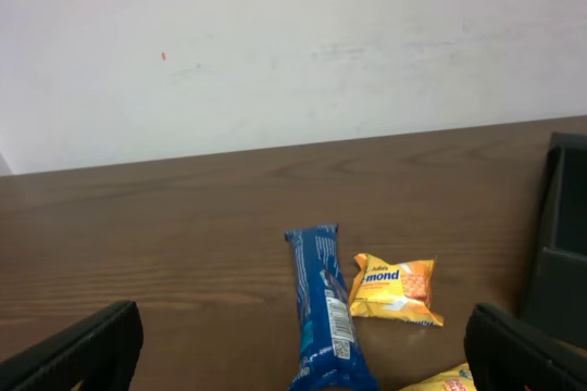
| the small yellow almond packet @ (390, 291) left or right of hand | right |
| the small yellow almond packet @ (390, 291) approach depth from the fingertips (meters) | 0.146 |
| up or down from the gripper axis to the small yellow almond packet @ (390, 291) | down |
